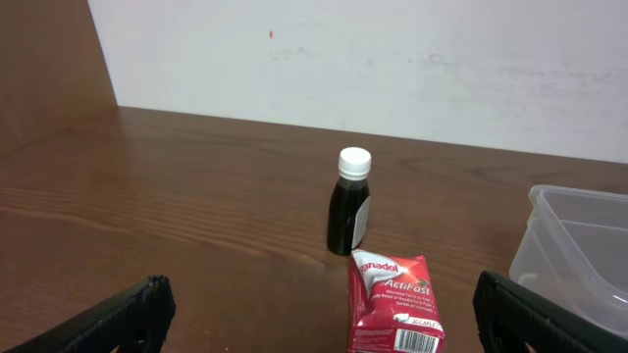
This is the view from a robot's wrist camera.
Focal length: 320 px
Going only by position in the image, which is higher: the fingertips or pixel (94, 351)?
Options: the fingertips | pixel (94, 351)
the fingertips
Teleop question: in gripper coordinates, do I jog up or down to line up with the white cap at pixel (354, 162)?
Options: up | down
down
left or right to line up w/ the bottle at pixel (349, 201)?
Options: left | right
right
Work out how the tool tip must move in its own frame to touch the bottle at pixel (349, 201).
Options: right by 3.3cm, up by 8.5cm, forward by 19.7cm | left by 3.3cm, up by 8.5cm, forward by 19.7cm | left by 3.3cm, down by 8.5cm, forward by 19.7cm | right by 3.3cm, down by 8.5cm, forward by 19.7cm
right by 3.3cm, down by 8.5cm, forward by 19.7cm
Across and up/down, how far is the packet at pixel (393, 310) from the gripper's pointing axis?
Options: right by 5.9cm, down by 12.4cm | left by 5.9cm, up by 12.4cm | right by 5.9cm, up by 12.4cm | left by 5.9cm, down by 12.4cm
right by 5.9cm, down by 12.4cm
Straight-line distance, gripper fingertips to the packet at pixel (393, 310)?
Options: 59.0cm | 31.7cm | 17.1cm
17.1cm
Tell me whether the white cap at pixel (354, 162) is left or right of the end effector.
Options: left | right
right
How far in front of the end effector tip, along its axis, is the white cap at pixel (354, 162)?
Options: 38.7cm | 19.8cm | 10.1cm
19.8cm
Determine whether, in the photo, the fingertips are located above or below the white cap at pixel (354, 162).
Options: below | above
below
